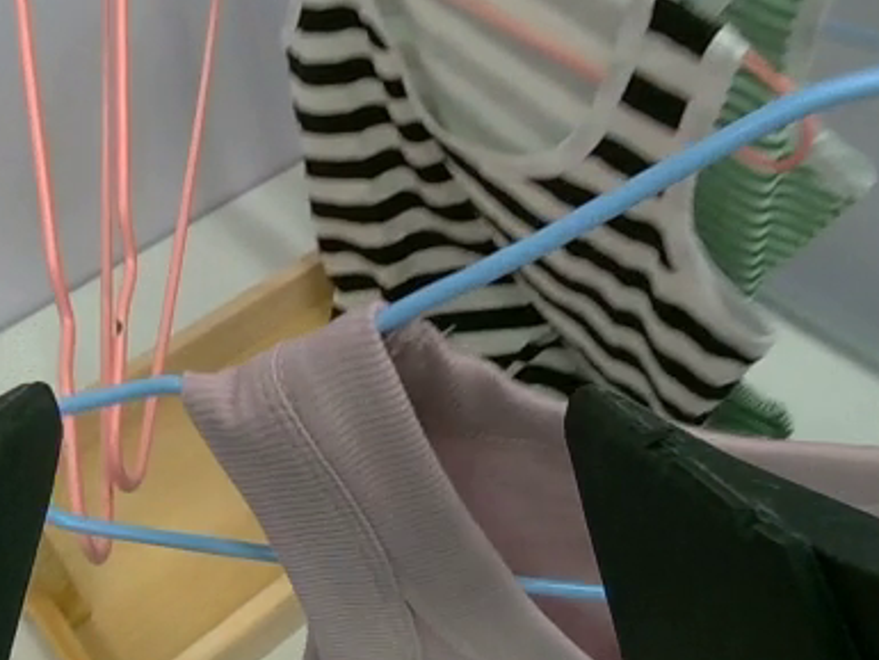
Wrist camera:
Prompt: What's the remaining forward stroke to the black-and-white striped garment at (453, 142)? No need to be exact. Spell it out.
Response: Thirty-two centimetres

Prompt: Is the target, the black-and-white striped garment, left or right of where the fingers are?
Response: Right

